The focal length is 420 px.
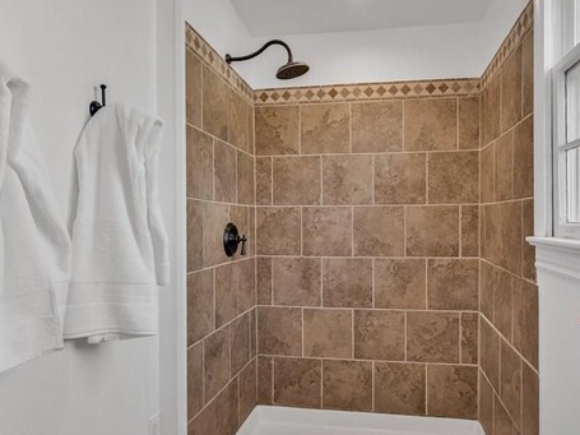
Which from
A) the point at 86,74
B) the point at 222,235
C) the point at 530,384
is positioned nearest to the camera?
the point at 86,74

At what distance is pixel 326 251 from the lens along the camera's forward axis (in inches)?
98.3

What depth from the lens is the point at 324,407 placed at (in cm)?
248

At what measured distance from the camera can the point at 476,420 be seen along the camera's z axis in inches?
90.8

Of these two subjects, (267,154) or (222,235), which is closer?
(222,235)

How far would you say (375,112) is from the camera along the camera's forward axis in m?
2.46

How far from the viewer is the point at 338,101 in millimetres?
2497

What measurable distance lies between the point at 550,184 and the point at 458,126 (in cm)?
103

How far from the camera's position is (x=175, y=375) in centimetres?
159

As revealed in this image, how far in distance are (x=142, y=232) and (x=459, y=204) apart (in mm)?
1810

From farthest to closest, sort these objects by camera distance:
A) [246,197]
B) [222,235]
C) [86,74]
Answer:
[246,197] → [222,235] → [86,74]

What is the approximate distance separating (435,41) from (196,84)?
4.74 feet

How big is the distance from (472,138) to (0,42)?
2.16 meters

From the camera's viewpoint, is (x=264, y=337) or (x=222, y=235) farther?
(x=264, y=337)

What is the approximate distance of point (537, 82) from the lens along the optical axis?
4.85ft

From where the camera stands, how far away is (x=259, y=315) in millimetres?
2575

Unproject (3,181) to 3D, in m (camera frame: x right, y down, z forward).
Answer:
(-0.55, -0.07, 0.82)

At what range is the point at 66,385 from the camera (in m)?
1.07

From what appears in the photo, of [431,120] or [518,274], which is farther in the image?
[431,120]

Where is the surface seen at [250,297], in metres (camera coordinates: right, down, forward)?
(-0.23, 0.47, 2.47)

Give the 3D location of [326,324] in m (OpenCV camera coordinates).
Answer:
(0.22, 0.64, 2.50)

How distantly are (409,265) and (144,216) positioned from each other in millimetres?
1666

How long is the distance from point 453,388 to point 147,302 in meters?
1.94
